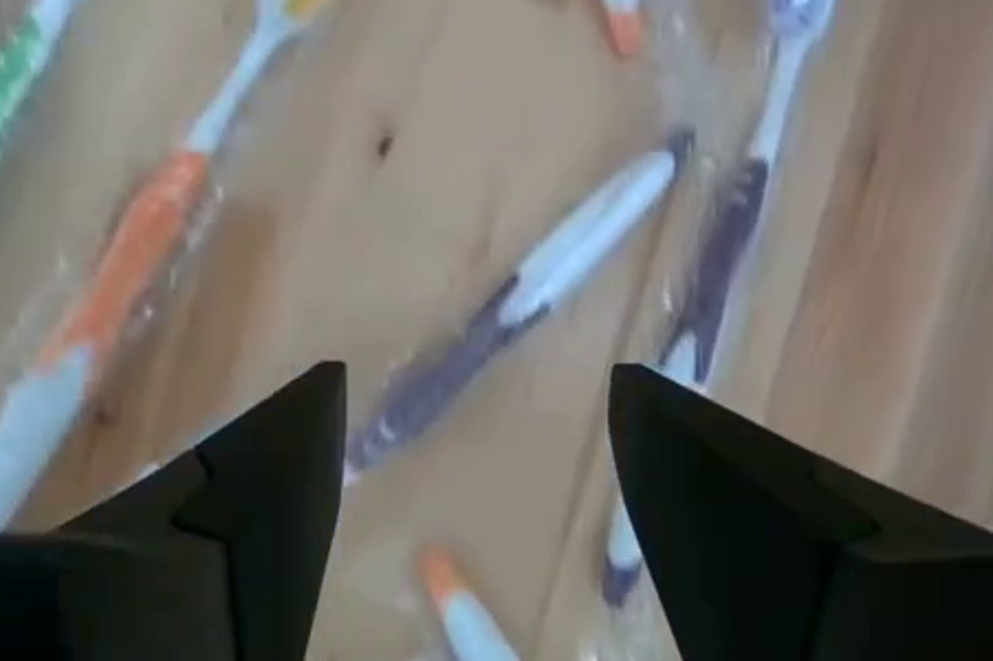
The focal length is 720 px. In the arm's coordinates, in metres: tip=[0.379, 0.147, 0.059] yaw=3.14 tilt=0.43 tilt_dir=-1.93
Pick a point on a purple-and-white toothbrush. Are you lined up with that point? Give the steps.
Purple-and-white toothbrush: at (527, 298)
Where the gripper would land: (409, 357)
Gap right in the picture ≈ 0.030 m
Gap up in the picture ≈ 0.015 m
Picture right, in the arm's axes = (cos(yaw), sin(yaw)) = (cos(3.14), sin(3.14)) = (-1.000, 0.002)
Picture up, in the arm's axes = (-sin(yaw), cos(yaw)) = (-0.002, -1.000)
Move = gap right × picture right + gap up × picture up = 0.030 × (-1.000, 0.002) + 0.015 × (-0.002, -1.000) = (-0.030, -0.015) m
Target = tip + move = (0.379, 0.147) + (-0.030, -0.015) = (0.349, 0.132) m
Length of the move = √((-0.030)² + (-0.015)²) = 0.034 m
Lined up (within 0.02 m)? 0.034 ≥ 0.02, so no
